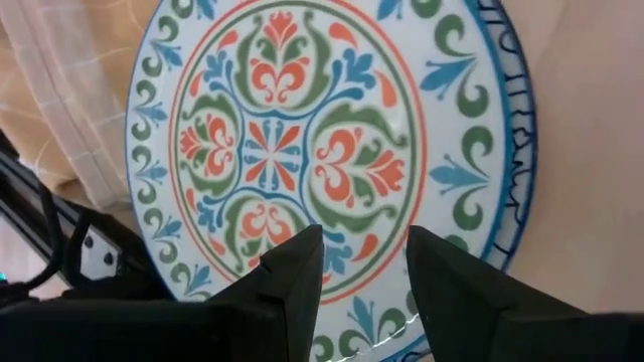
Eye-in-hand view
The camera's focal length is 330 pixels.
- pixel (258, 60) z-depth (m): 0.16
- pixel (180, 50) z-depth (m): 0.18
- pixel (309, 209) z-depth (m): 0.16
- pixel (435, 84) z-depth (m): 0.12
